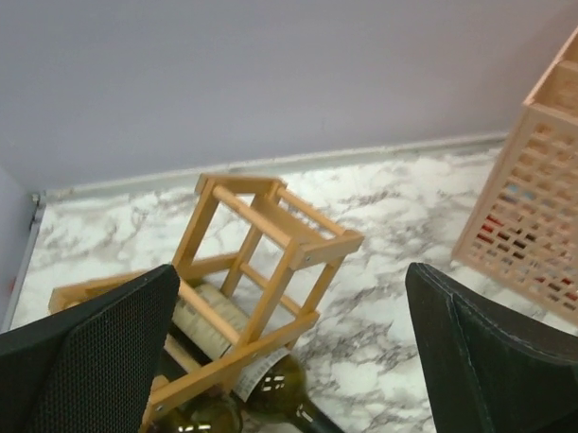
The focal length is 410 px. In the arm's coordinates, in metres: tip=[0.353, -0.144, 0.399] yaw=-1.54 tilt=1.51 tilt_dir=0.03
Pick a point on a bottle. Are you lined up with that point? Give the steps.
Bottle: at (270, 389)
Going straight down, the gripper lands at: (303, 426)
Error right in the picture ≈ -0.032 m
Error up in the picture ≈ 0.031 m
Picture right, in the arm's axes = (cos(yaw), sin(yaw)) = (cos(-1.54), sin(-1.54)) = (0.031, -1.000)
Picture up, in the arm's axes = (-sin(yaw), cos(yaw)) = (1.000, 0.031)
Move = error right × picture right + error up × picture up = -0.032 × (0.031, -1.000) + 0.031 × (1.000, 0.031) = (0.030, 0.033) m
Target = tip + move = (0.353, -0.144) + (0.030, 0.033) = (0.383, -0.111) m
Length of the move = √(0.030² + 0.033²) = 0.045 m
Lined up (within 0.02 m)? 0.045 ≥ 0.02, so no
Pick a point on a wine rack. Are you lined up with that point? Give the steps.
Wine rack: at (323, 244)
Going straight down, the gripper lands at: (303, 426)
Error right in the picture ≈ 0.019 m
Error up in the picture ≈ 0.120 m
Picture right, in the arm's axes = (cos(yaw), sin(yaw)) = (cos(-1.54), sin(-1.54)) = (0.031, -1.000)
Picture up, in the arm's axes = (-sin(yaw), cos(yaw)) = (1.000, 0.031)
Move = error right × picture right + error up × picture up = 0.019 × (0.031, -1.000) + 0.120 × (1.000, 0.031) = (0.121, -0.015) m
Target = tip + move = (0.353, -0.144) + (0.121, -0.015) = (0.474, -0.159) m
Length of the move = √(0.121² + (-0.015)²) = 0.122 m
Lined up (within 0.02 m)? 0.122 ≥ 0.02, so no
